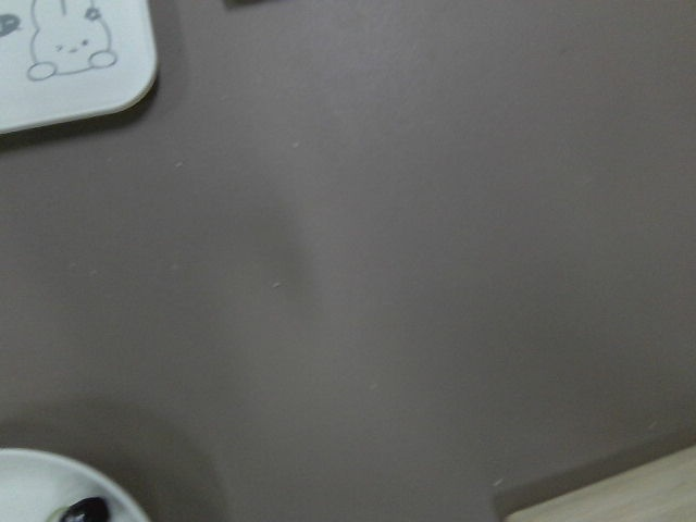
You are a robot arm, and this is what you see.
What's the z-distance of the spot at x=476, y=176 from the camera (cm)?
about 33.8 cm
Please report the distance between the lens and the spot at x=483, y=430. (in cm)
about 32.8 cm
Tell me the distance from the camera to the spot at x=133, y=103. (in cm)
about 33.4 cm
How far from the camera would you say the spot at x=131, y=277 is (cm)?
about 32.6 cm
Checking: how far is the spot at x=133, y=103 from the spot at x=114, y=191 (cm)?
about 6.0 cm
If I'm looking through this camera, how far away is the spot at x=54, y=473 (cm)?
about 29.6 cm
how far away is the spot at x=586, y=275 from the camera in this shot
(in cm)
about 33.5 cm
